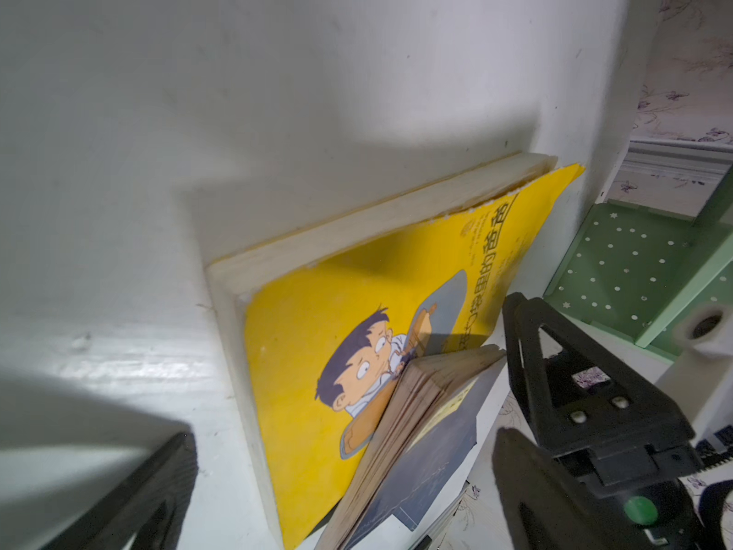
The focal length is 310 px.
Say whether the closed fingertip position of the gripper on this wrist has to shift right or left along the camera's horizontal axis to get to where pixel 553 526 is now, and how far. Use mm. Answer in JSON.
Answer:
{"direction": "right", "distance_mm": 49}

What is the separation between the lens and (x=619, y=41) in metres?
0.280

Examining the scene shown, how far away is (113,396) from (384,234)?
0.271 ft

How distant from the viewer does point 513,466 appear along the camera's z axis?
90 millimetres

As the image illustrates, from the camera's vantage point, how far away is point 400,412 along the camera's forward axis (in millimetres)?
156

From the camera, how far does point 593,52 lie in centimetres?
23.7

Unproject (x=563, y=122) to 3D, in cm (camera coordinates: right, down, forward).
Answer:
(15.0, -11.0, 24.6)

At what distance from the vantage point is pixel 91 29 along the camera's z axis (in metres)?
0.047

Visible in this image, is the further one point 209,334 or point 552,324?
point 552,324

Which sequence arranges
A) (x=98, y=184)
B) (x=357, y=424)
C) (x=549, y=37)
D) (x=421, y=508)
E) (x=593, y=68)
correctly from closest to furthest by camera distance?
(x=98, y=184) < (x=357, y=424) < (x=549, y=37) < (x=593, y=68) < (x=421, y=508)

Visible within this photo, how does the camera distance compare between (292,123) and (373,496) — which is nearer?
(292,123)

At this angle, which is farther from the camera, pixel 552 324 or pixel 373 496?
pixel 552 324

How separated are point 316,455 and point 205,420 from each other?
0.052 meters

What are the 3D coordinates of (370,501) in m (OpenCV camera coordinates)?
(0.002, 0.116, 0.170)

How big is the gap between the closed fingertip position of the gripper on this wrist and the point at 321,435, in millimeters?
33

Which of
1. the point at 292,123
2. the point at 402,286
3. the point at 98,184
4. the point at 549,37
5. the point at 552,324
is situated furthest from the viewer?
the point at 552,324

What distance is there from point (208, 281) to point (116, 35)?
0.049 m

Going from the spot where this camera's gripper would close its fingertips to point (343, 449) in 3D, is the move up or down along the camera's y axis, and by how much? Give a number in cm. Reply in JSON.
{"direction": "down", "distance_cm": 2.7}

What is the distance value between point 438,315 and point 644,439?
12.8 cm

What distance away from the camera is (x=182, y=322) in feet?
0.256

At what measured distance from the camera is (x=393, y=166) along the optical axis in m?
0.114

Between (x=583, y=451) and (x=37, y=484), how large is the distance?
0.234m

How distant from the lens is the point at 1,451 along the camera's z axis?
0.059m

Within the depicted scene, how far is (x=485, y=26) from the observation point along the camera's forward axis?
122 millimetres

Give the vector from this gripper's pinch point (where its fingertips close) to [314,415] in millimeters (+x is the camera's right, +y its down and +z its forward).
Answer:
(-13, -1, 17)

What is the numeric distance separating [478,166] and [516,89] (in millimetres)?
40

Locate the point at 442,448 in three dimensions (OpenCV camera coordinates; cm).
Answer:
(6.2, 13.4, 26.0)
